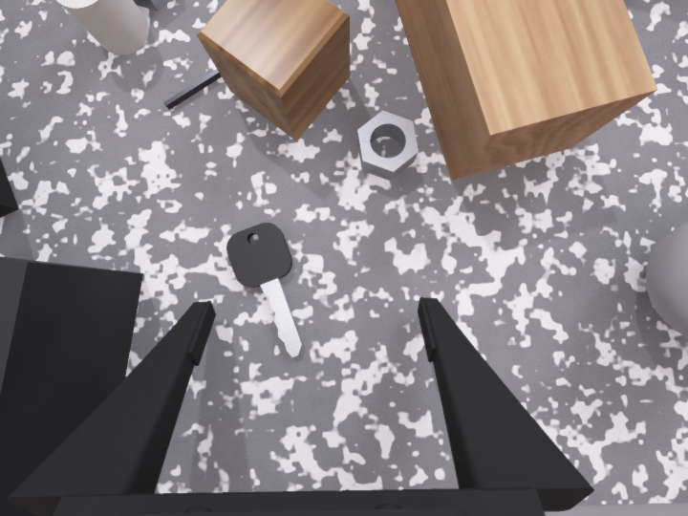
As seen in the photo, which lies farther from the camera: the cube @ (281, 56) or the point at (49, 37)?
The point at (49, 37)
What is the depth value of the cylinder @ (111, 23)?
Roughly 12.6 centimetres
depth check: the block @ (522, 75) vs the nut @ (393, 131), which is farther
The nut
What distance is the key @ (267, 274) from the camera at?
Roughly 12.6 centimetres
